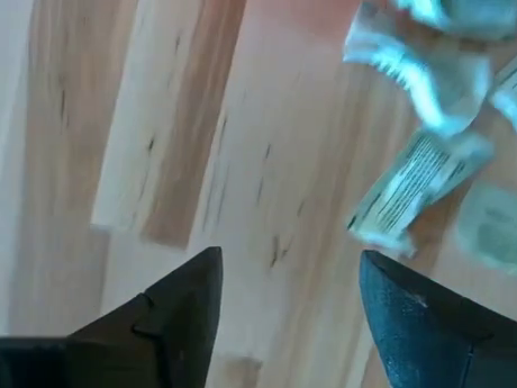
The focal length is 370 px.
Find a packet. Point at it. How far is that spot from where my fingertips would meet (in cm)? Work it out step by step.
Where the fingertips would meet: pixel (297, 269), depth ≈ 11.0 cm
Packet: pixel (444, 74), depth ≈ 14.4 cm
Ahead = object depth - fingertip depth = 14.4 - 11.0 = 3.4 cm
Right of the fingertips ≈ 6.2 cm
Down from the fingertips ≈ -7.1 cm
Straight-line distance = √(ahead² + right² + down²) = √(3.4² + 6.2² + (-7.1)²) = 10.0 cm
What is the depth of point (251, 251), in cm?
15.5
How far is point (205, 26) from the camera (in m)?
0.148
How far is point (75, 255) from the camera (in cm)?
15.9
